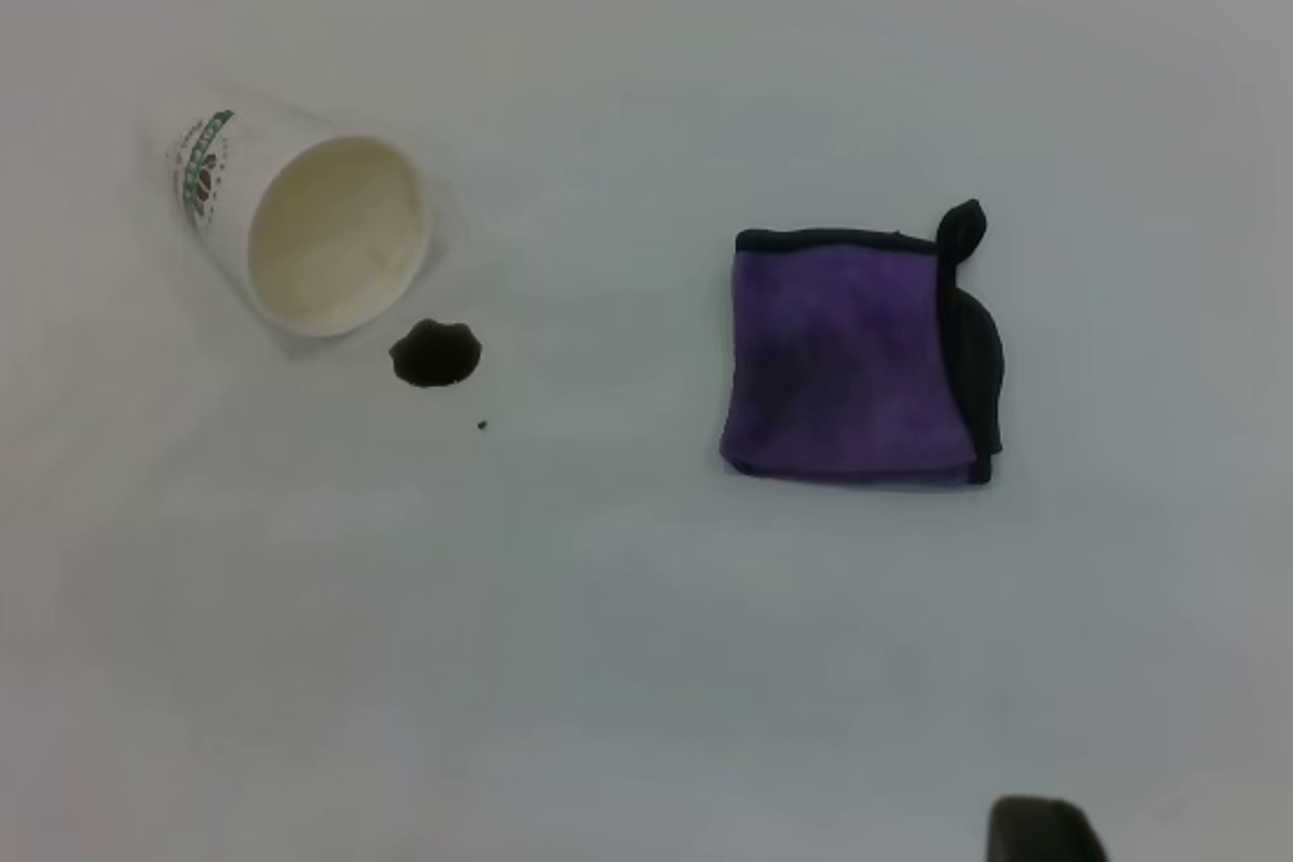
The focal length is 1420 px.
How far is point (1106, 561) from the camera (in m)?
0.53
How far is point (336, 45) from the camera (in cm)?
70.8
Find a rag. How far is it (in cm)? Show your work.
Location: (853, 359)
Edges: (734, 341), (999, 341)
Size in the image = 999 - 734 = 265 px
Actual size ≈ 10.9 cm
Distance = focal length · actual size / size in the image = 1420 · 10.9 / 265 = 58.4 cm
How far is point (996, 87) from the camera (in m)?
0.66
